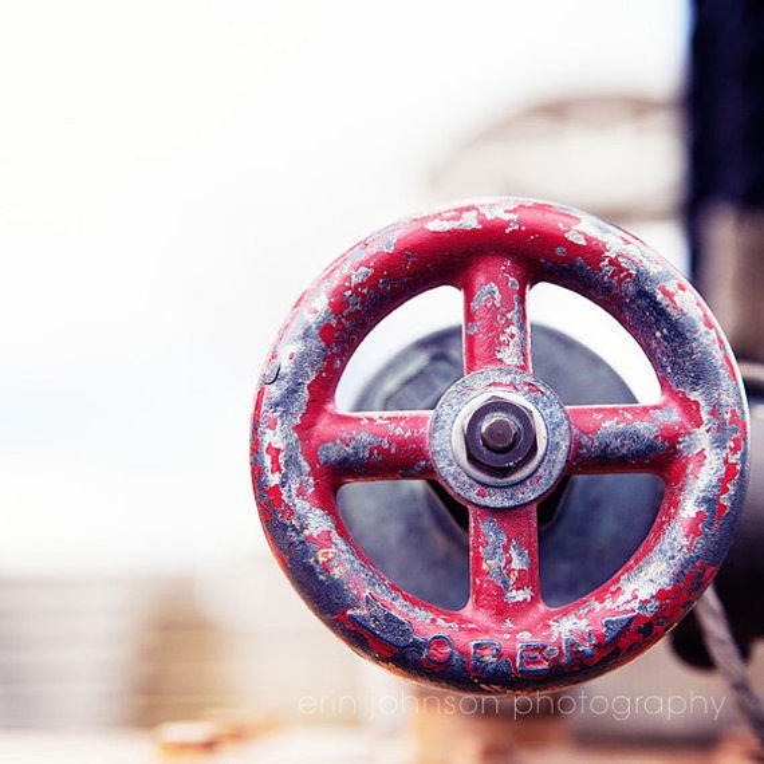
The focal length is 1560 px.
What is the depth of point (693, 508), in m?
0.435
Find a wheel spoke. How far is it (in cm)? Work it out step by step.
Position in the image: (625, 437)
Endpoints: (571, 444), (690, 429)
Span in pixels = √((690 - 571)² + (444 - 429)²) = 120 px
Physical span ≈ 3.4 cm
Distance = focal length · physical span / span in pixels = 1560 · 3.4 / 120 = 44.2 cm
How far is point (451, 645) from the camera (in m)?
0.435
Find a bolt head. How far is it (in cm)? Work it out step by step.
Position in the image: (500, 436)
Endpoints: (493, 475), (505, 398)
Span in pixels = √((505 - 493)² + (475 - 398)²) = 78 px
Physical span ≈ 2.2 cm
Distance = focal length · physical span / span in pixels = 1560 · 2.2 / 78 = 44.0 cm
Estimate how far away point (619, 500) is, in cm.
51.3
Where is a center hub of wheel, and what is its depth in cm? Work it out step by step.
Position in the image: (500, 438)
Endpoints: (434, 465), (566, 412)
Span in pixels = √((566 - 434)² + (465 - 412)²) = 142 px
Physical span ≈ 4.0 cm
Distance = focal length · physical span / span in pixels = 1560 · 4.0 / 142 = 43.9 cm
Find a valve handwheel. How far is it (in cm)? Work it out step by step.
Position in the image: (501, 445)
Endpoints: (252, 473), (747, 421)
Span in pixels = √((747 - 252)² + (473 - 421)²) = 498 px
Physical span ≈ 14.2 cm
Distance = focal length · physical span / span in pixels = 1560 · 14.2 / 498 = 44.5 cm
